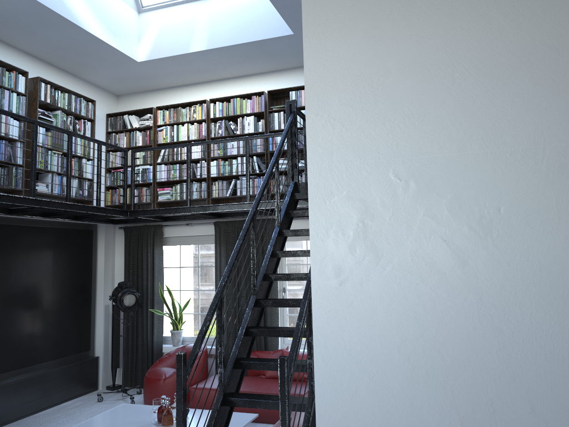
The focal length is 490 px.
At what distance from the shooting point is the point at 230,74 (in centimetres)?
723

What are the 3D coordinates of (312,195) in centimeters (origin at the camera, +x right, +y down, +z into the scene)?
(11, 1, 194)

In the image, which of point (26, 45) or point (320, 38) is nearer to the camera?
point (320, 38)

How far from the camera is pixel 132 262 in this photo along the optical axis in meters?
7.45

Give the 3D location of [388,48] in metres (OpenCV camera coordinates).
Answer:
(0.40, -0.56, 1.91)

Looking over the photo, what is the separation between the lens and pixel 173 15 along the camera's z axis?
659 cm

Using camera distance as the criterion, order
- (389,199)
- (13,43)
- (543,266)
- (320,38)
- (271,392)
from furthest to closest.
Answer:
1. (13,43)
2. (271,392)
3. (320,38)
4. (389,199)
5. (543,266)

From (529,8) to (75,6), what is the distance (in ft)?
17.2

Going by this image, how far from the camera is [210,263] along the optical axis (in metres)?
7.30

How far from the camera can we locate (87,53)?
6382 mm

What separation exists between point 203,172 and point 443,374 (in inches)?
224

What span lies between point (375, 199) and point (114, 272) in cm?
663

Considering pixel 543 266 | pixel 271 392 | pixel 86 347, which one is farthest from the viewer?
pixel 86 347

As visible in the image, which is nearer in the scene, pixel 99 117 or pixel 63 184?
pixel 63 184

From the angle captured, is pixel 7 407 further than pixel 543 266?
Yes

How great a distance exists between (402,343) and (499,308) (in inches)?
13.9

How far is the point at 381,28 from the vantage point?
6.33ft

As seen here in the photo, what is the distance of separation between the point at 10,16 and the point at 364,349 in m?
5.46

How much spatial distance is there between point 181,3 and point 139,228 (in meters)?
3.30

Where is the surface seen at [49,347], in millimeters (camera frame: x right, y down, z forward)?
(-3100, 2028, 6486)

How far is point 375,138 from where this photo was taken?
1.89 metres

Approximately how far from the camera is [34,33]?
578cm

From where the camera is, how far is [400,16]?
6.26 feet
